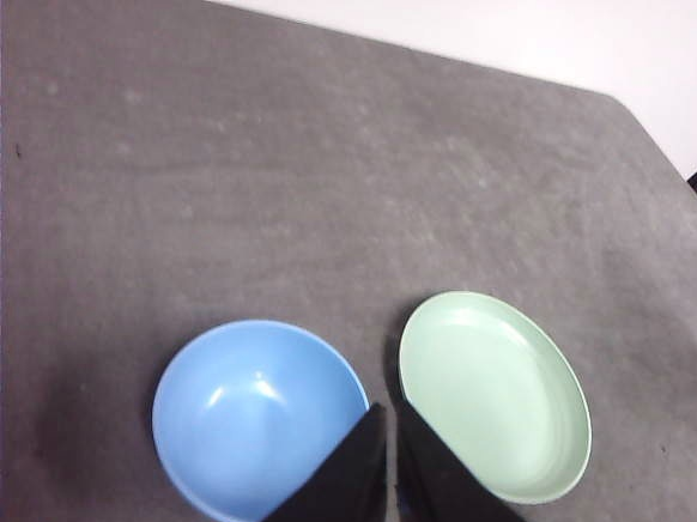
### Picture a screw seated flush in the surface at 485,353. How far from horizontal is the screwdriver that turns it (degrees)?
87°

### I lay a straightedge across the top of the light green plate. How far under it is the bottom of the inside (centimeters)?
1.8 centimetres

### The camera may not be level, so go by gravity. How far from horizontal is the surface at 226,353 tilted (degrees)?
65°

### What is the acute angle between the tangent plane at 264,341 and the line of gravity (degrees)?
28°

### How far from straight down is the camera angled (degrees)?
45°

